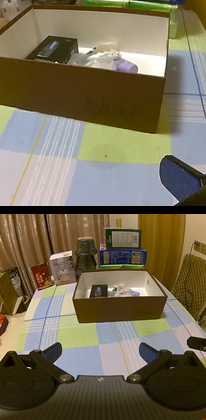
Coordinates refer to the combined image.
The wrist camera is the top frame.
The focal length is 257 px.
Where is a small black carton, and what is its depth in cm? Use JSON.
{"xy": [52, 54], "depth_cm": 55.4}
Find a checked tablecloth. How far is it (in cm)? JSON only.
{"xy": [15, 140], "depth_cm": 43.4}
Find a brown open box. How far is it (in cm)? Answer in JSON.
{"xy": [73, 98], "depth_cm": 42.6}
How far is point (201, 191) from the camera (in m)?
0.074
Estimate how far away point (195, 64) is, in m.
0.560
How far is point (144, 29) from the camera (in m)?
0.556
